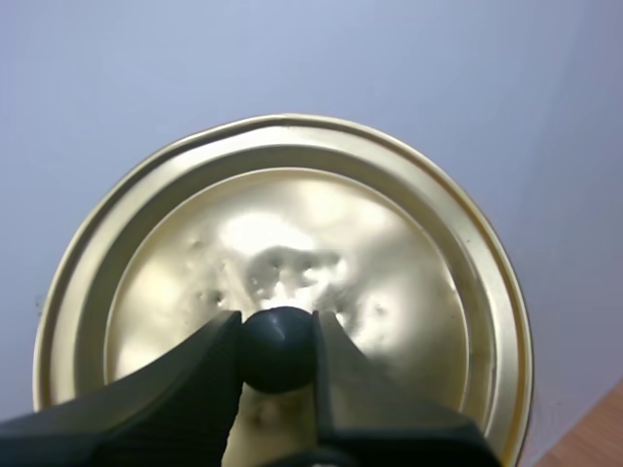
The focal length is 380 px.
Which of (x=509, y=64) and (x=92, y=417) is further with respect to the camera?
(x=509, y=64)

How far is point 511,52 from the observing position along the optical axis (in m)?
0.369

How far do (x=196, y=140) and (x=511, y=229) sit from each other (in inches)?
14.37

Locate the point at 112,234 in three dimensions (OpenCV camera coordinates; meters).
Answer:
(-0.076, 0.003, 0.140)

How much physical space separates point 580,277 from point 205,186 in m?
0.472

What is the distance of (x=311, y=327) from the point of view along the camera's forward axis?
0.400 feet

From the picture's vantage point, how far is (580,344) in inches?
18.48

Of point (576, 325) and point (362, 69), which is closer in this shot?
point (362, 69)

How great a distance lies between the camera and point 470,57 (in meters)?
0.355

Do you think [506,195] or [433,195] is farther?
[506,195]

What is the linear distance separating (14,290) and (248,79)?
0.234 m

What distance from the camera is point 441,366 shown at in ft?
0.449

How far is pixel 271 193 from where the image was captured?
5.88 inches

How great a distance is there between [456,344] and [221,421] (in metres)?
0.085

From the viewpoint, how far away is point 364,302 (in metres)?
0.141

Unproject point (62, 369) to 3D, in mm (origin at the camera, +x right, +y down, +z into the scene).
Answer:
(-89, 50, 133)

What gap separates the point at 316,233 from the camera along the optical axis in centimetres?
14.6

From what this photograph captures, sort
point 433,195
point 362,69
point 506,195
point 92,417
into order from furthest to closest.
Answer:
point 506,195 > point 362,69 > point 433,195 > point 92,417

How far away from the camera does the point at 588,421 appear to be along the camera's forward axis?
50.9 centimetres

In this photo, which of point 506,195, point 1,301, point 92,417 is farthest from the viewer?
point 506,195

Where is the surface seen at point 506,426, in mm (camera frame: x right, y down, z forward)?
(64, 67, 127)

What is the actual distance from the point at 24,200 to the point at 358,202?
0.845 ft
